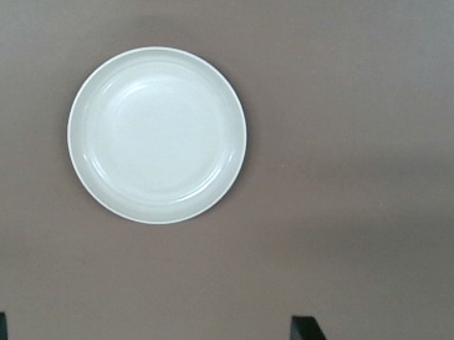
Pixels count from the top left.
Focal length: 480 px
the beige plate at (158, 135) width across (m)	0.202
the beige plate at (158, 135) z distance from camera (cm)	55.3
